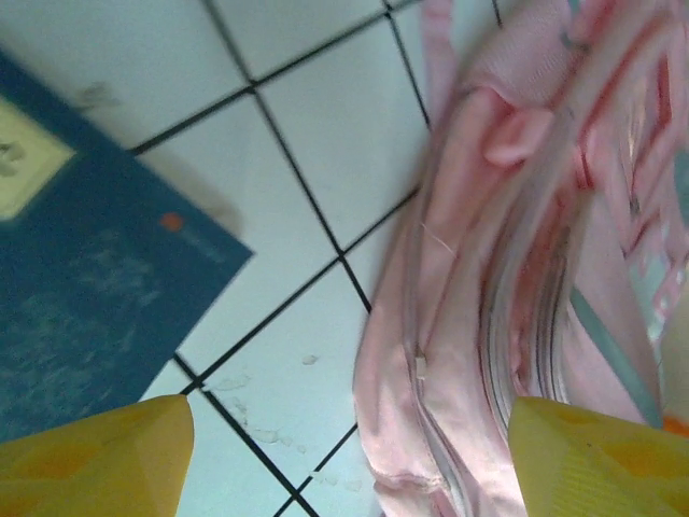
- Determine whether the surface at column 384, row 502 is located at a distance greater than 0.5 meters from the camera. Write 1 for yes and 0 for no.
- 0
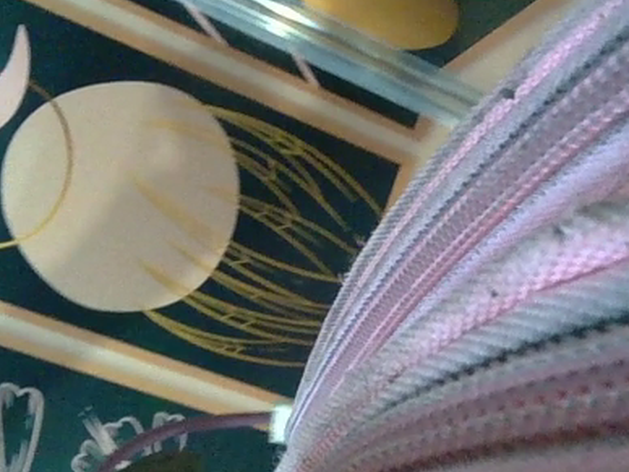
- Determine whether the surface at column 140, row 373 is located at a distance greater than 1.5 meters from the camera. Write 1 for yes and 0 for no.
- 0
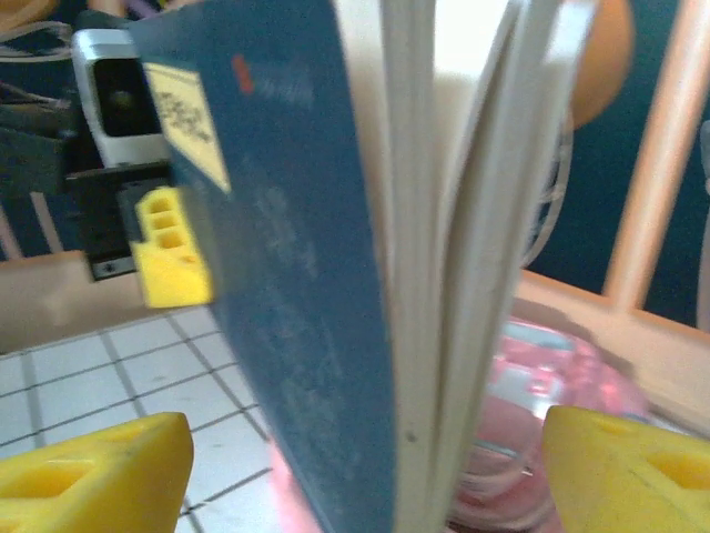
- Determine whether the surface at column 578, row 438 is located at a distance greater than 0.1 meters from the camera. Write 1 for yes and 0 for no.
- 0
